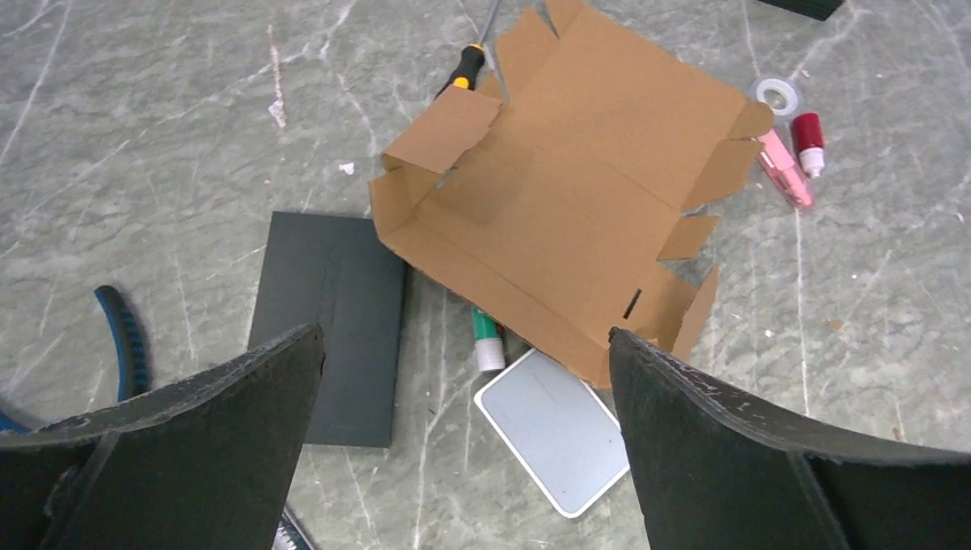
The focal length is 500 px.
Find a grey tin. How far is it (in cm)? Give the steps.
Location: (555, 430)
Endpoints: (511, 365), (606, 490)
Size in pixels = √((606 - 511)² + (490 - 365)²) = 157 px
Actual size ≈ 10.3 cm
Depth = focal length × actual size / size in pixels = 500 × 10.3 / 157 = 32.8 cm
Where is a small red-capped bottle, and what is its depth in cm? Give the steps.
Location: (808, 140)
Endpoints: (803, 114), (815, 177)
Size in pixels = √((815 - 803)² + (177 - 114)²) = 64 px
Actual size ≈ 5.8 cm
Depth = focal length × actual size / size in pixels = 500 × 5.8 / 64 = 45.3 cm
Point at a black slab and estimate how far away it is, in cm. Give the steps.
Location: (333, 327)
Endpoints: (314, 444), (340, 215)
Size in pixels = √((340 - 314)² + (444 - 215)²) = 230 px
Actual size ≈ 15.8 cm
Depth = focal length × actual size / size in pixels = 500 × 15.8 / 230 = 34.3 cm
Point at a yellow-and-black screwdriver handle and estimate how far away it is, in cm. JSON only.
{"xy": [464, 68], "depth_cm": 41.0}
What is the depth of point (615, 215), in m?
0.408
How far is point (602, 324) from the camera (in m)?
0.372
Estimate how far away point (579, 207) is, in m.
0.407
